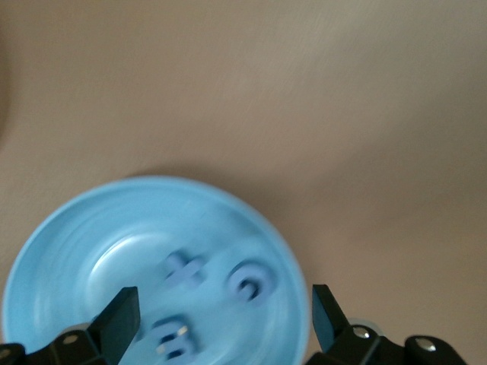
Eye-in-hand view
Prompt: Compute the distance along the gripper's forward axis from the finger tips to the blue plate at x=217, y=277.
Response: around 4.5 centimeters

